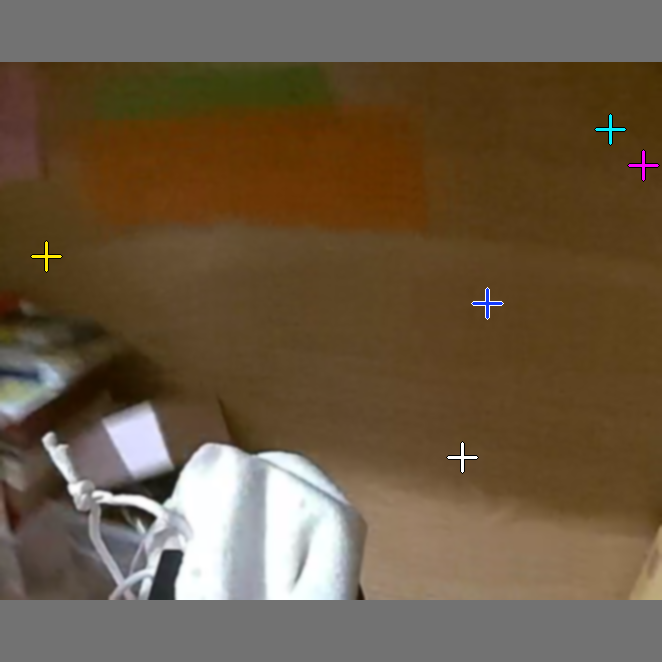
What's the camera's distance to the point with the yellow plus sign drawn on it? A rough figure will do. Approximately 0.36m.
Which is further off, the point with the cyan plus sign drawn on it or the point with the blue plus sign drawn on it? The point with the blue plus sign drawn on it.
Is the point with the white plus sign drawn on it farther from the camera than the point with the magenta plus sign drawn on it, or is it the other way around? The point with the white plus sign drawn on it.
